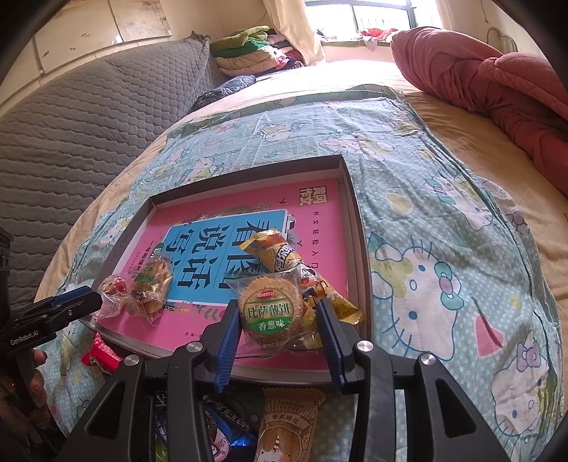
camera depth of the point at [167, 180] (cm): 39.8
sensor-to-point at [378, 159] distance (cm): 25.9
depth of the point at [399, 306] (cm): 13.7
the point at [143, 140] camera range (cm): 70.9
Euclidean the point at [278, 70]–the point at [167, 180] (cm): 154.2
